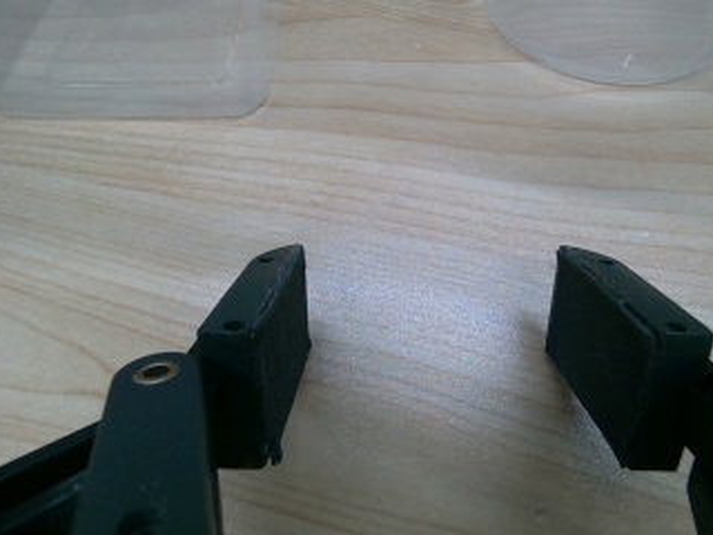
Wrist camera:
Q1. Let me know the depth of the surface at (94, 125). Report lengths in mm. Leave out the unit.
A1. 146

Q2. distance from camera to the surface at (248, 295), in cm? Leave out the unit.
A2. 7.6

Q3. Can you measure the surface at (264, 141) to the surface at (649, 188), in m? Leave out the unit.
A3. 0.107

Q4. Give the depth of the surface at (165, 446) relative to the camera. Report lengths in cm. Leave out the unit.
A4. 5.2

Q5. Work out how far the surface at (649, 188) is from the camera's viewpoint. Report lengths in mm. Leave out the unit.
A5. 124

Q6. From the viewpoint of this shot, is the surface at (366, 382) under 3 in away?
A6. No

